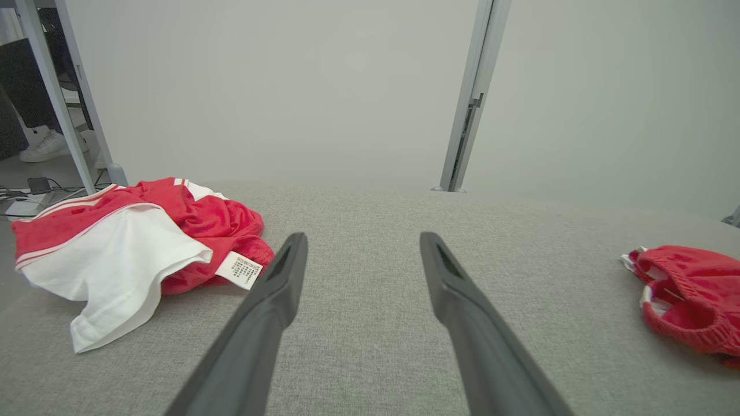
Find out if the spot at 141,395 is farther than 30 centimetres from the camera
no

Looking at this photo, what's the depth of the spot at 469,352, in centimetres?
6.5

Give me the range from the camera to the spot at 342,45. Answer in centimetres.
66.8

What is the distance between the spot at 458,135 and the spot at 141,395, measured point to point, in centimetres?
77.3

Does the spot at 458,135 lie beyond 46 centimetres of the camera?
yes

Measure the spot at 469,352 to the spot at 134,231, straight line. Answer in centimetres.
26.2

Looking at this photo, what's the depth of the spot at 620,335, in centimetres?
23.0

What's the distance to the spot at 134,231 from the camera position, in centimetres?
22.3

